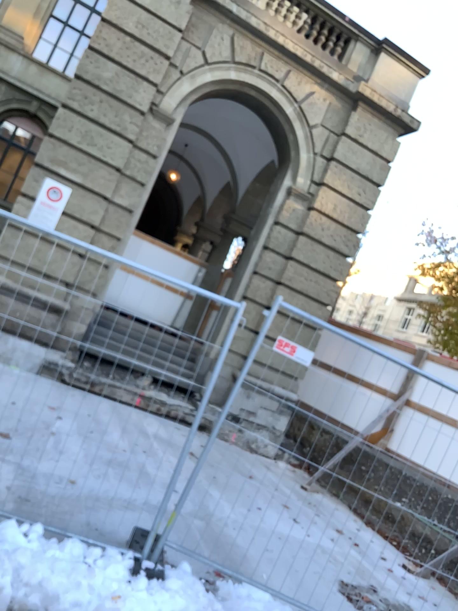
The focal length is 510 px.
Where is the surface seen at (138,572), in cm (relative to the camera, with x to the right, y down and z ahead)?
(-57, 175, 328)

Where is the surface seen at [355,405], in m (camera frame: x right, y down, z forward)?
(0.88, 0.74, 3.55)

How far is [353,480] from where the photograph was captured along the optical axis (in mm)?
3525

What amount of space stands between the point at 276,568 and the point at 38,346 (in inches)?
103

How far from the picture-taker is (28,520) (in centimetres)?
379

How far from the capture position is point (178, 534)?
4195mm

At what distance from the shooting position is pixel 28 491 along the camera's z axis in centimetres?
401

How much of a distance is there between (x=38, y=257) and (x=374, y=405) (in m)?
2.45

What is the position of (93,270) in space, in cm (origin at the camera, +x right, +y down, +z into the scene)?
(-88, -19, 334)

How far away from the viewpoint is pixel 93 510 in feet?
13.6

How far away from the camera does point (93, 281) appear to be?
11.0 feet

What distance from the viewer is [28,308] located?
331cm

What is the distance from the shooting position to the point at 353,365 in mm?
3555

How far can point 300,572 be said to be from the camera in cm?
399
